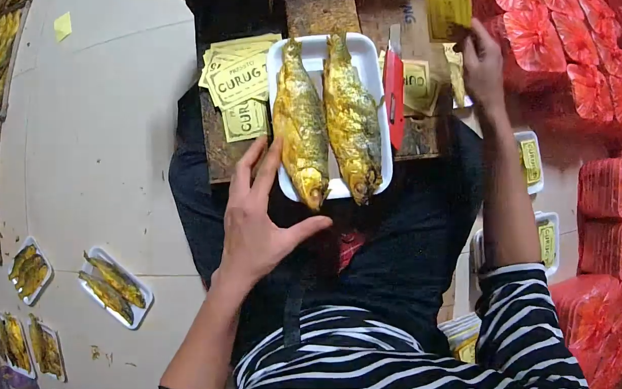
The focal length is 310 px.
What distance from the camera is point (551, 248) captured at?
1.848 feet

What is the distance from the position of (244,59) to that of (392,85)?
0.656ft

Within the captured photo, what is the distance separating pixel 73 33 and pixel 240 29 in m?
0.635

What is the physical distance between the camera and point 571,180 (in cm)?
66.5

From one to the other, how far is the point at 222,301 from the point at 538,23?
2.477ft

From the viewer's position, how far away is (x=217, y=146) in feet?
1.301

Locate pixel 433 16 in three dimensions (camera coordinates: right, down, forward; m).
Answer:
(0.157, -0.217, 0.320)

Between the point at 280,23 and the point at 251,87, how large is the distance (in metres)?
0.106

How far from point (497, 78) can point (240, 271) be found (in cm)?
36.7

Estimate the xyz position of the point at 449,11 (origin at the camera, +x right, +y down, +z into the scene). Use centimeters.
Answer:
(17.2, -21.7, 30.1)

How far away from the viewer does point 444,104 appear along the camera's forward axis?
1.434 feet

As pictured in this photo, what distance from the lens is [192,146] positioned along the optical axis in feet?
1.481

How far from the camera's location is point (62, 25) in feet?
1.851

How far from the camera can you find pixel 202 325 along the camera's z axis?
305 mm

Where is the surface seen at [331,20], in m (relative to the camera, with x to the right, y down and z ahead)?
(0.030, -0.217, 0.349)

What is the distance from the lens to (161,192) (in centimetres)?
61.0

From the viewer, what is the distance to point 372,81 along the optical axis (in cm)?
33.9
